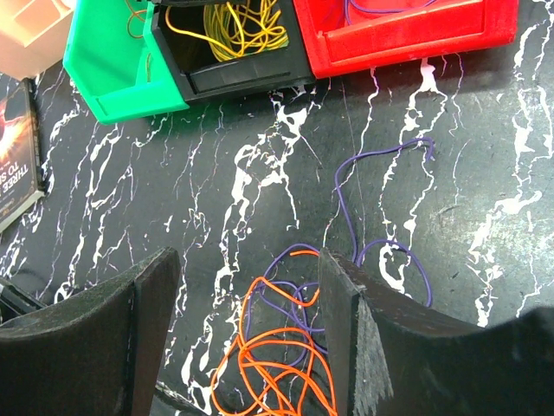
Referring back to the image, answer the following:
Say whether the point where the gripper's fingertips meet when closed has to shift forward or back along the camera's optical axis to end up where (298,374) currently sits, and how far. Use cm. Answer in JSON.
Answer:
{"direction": "forward", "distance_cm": 10.7}

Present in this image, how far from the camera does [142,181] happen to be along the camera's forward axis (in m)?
0.379

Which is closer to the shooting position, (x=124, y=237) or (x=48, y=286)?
(x=124, y=237)

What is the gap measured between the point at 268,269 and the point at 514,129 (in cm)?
18.2

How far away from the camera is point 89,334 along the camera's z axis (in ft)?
0.238

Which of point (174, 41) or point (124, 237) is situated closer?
point (174, 41)

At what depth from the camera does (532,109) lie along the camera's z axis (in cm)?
22.3

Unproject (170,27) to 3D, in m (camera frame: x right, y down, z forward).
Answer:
(-0.084, -0.142, 0.292)

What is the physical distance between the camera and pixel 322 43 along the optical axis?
0.813 feet

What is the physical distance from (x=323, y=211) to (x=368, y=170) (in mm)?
43

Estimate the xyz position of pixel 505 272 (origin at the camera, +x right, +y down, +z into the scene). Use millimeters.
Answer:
(127, 36, 212)

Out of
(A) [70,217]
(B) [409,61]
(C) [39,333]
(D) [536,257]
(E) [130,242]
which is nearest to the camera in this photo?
(C) [39,333]

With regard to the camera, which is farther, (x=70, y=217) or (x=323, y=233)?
(x=70, y=217)

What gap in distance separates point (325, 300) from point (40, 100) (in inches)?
22.30

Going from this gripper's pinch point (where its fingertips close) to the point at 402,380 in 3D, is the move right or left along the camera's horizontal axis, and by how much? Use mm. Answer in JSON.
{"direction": "right", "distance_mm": 33}

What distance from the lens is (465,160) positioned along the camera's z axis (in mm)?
235

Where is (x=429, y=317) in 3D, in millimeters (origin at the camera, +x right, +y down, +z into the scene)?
(32, 23, 78)

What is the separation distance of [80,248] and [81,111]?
0.179 m

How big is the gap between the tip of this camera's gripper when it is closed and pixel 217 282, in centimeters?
16.8

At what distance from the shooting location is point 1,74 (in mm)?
622

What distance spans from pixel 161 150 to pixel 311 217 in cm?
18.4

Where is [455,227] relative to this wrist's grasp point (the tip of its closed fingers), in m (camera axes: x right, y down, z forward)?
(0.120, -0.007, 0.080)

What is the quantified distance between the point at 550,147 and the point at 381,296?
18.5 centimetres

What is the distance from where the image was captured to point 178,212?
1.133 ft

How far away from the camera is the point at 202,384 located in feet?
0.961

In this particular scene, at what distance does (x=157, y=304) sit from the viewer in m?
0.119

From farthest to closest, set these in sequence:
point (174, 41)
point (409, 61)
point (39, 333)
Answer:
point (174, 41)
point (409, 61)
point (39, 333)
